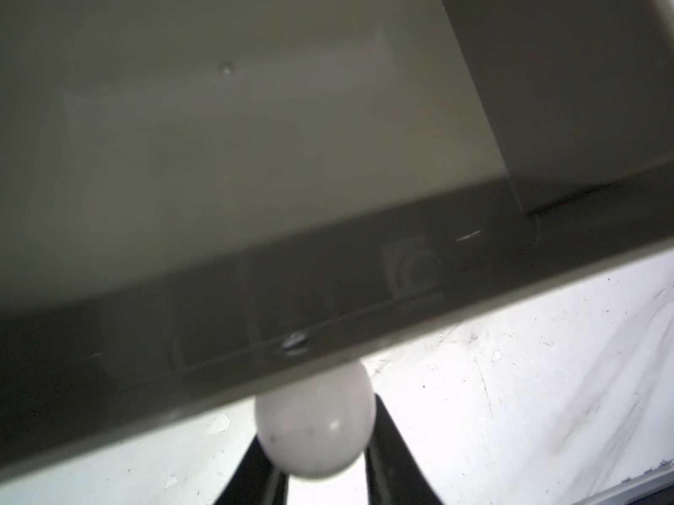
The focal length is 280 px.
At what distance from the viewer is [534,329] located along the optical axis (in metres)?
0.25

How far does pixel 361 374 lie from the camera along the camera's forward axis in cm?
8.3

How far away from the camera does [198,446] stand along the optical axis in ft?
0.69

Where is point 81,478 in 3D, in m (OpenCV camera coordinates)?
(-0.182, 0.151, 0.200)

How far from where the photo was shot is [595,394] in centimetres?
24.2

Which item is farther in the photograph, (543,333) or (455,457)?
(543,333)

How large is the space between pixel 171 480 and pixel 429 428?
0.19 meters

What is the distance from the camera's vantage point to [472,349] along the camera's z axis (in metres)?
0.24

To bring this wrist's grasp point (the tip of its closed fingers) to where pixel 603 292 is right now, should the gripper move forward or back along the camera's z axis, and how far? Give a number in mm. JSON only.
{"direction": "forward", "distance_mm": 165}

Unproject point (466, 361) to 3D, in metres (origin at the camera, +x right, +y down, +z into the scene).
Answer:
(0.107, 0.084, 0.238)

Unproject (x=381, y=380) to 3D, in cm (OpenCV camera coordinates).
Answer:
(3.5, 9.6, 23.0)

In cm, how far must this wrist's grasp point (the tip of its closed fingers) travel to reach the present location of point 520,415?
21.6

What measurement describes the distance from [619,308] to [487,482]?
0.603 feet

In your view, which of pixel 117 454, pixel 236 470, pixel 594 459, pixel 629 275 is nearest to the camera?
pixel 236 470

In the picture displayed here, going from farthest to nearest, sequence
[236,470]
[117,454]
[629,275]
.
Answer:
[629,275] → [117,454] → [236,470]

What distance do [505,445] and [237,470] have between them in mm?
246

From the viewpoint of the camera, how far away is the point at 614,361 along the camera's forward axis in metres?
0.25

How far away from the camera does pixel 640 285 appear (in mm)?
265

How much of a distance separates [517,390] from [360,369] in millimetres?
221

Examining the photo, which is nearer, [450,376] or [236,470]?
[236,470]

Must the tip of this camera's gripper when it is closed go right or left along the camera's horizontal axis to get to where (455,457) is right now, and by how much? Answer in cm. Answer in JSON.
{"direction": "right", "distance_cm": 9.3}

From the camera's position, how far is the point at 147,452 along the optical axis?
0.676 ft

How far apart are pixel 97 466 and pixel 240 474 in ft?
0.75

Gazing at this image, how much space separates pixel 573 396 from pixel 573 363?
24 millimetres

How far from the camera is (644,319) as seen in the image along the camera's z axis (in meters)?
0.26

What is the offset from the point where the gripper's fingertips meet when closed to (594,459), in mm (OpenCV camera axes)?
(205, 104, 135)

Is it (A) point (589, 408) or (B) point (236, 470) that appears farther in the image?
(A) point (589, 408)
